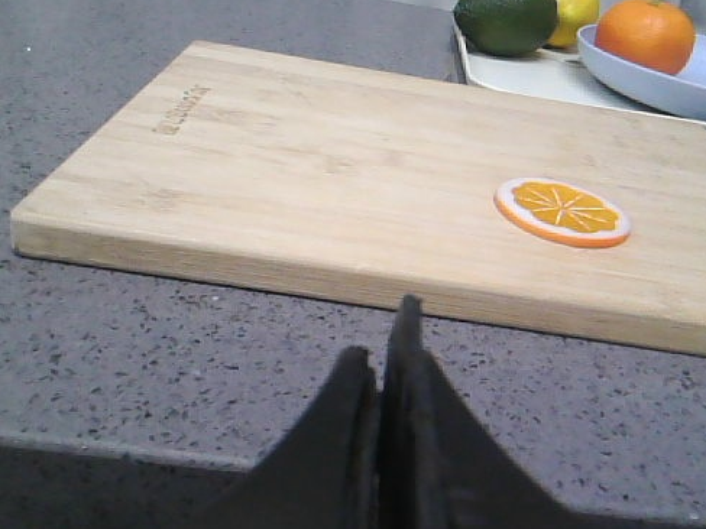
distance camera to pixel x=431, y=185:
12.3 inches
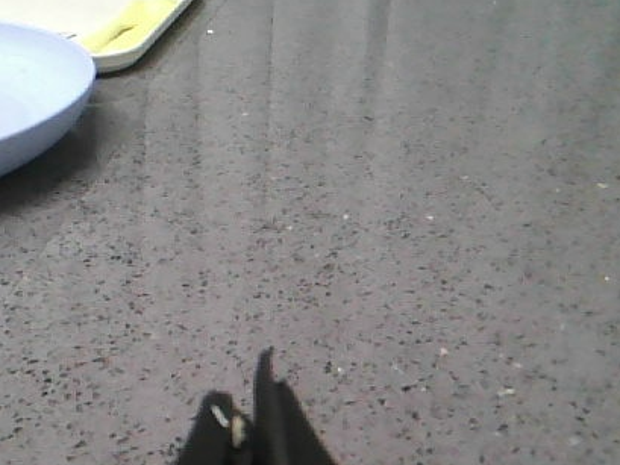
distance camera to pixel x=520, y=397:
8.8 inches
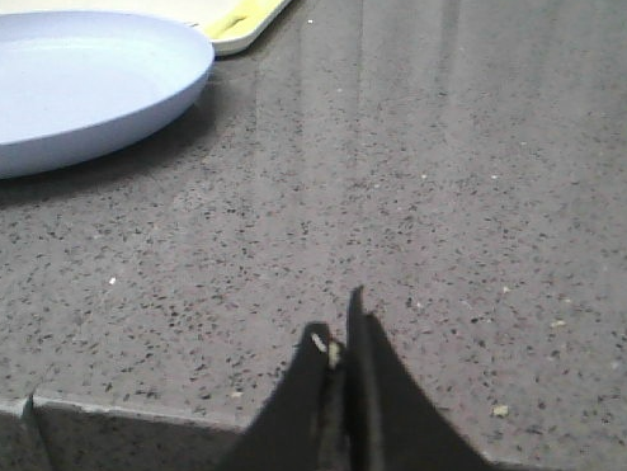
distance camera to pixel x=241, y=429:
7.3 inches
